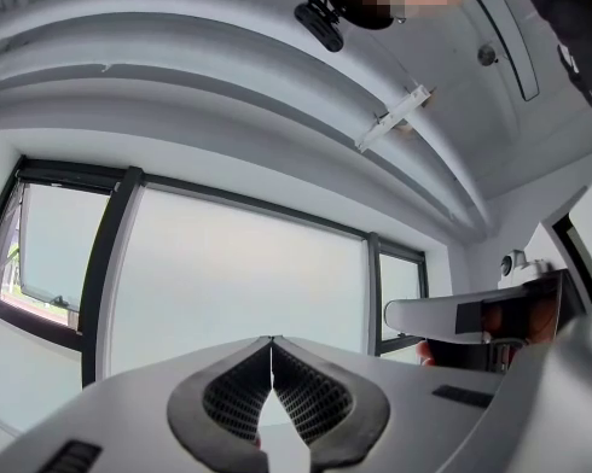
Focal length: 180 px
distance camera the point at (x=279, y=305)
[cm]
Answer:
I'd say 98.4 cm.
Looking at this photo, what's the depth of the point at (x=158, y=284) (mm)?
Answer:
The depth is 698 mm.
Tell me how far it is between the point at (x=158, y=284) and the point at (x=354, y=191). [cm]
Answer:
About 114.1 cm.
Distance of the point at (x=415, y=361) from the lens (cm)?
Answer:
That's 144.2 cm.
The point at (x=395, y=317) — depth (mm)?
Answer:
Close to 126 mm.
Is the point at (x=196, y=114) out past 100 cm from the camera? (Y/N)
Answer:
N.
